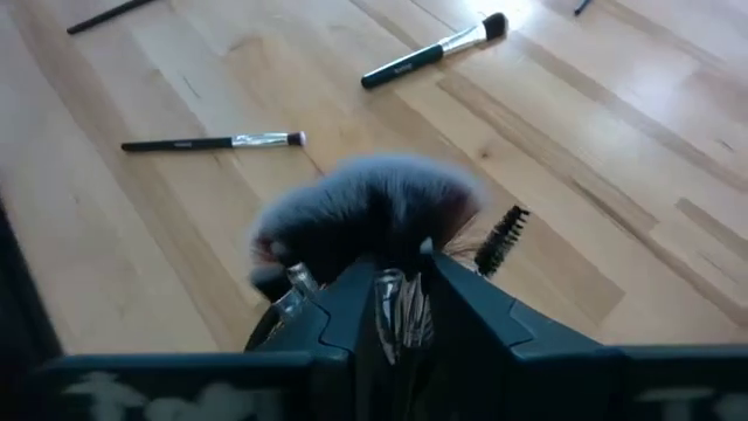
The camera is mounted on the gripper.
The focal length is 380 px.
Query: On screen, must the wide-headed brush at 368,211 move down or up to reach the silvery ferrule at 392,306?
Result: down
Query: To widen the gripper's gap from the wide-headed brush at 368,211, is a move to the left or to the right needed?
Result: right
